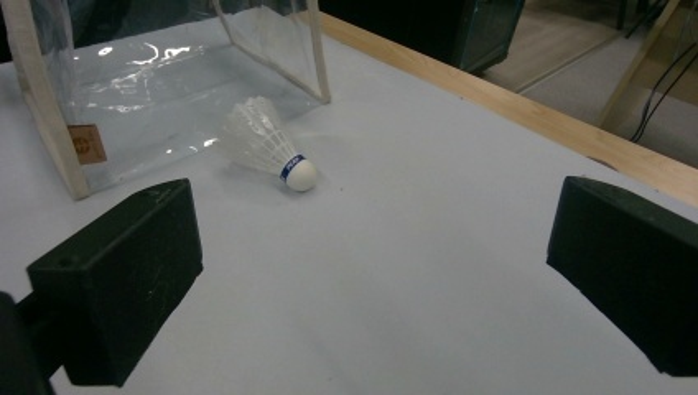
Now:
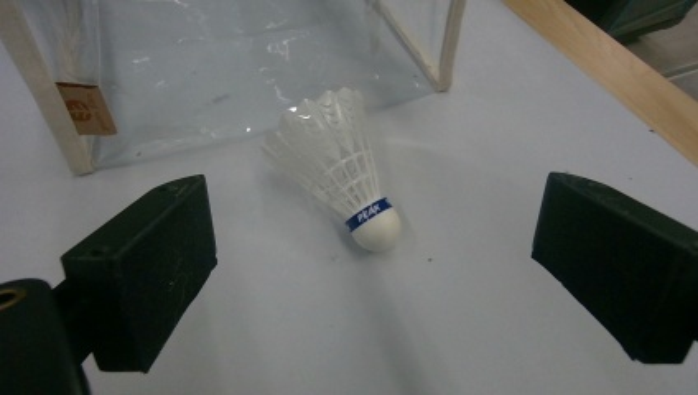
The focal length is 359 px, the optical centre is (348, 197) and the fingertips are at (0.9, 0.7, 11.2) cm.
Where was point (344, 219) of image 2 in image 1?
[279, 175]
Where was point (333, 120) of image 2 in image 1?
[256, 113]
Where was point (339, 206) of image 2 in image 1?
[273, 166]
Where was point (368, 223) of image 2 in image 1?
[294, 170]
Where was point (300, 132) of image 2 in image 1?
[237, 122]
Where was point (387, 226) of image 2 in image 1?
[307, 170]
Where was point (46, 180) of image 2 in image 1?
[52, 208]
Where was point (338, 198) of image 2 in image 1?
[271, 160]
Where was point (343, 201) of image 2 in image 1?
[275, 161]
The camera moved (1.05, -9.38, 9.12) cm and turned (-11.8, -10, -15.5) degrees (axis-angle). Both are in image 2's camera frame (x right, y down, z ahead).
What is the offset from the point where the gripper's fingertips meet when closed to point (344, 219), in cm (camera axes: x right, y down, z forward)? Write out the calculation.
Match in image 1: (279, 175)
Lens distortion: small
Without the rotation = (279, 175) rotated by (11.8, 10, 15.5) degrees = (359, 91)
Parallax in y = 91 − 219 = -128 px
Pixels from centre = 91 − 197 = -106 px
Depth = (focal length × move down − pixels from centre × move ahead) / parallax = (359 × (-9.38) − (-106) × 9.12) / (-128) = (-3367.42 − (-966.72)) / (-128) = -2400.7 / (-128) = 18.8 cm
Right of the camera = (x − centre x) × depth / focal length = (344 − 348) × 18.8 / 359 = -0.2 cm
Down from the camera = (y − centre y) × depth / focal length = (219 − 197) × 18.8 / 359 = 1.2 cm
From the fingertips = (right, down, depth) − fingertips = (-0.2, 1.2, 18.8) − (0.9, 0.7, 11.2) = (-1.1, 0.5, 7.6) cm
Between the fingers? no
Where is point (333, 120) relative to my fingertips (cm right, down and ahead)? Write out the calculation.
Match in image 1: (256, 113)
Lens distortion: small
Without the rotation = (256, 113) rotated by (11.8, 10, 15.5) degrees = (353, 19)
Parallax in y = 19 − 120 = -101 px
Pixels from centre = 19 − 197 = -178 px
Depth = (focal length × move down − pixels from centre × move ahead) / parallax = (359 × (-9.38) − (-178) × 9.12) / (-101) = (-3367.42 − (-1623.36)) / (-101) = -1744.06 / (-101) = 17.3 cm
Right of the camera = (x − centre x) × depth / focal length = (333 − 348) × 17.3 / 359 = -0.7 cm
Down from the camera = (y − centre y) × depth / focal length = (120 − 197) × 17.3 / 359 = -3.7 cm
From the fingertips = (right, down, depth) − fingertips = (-0.7, -3.7, 17.3) − (0.9, 0.7, 11.2) = (-1.6, -4.4, 6.1) cm
Between the fingers? no
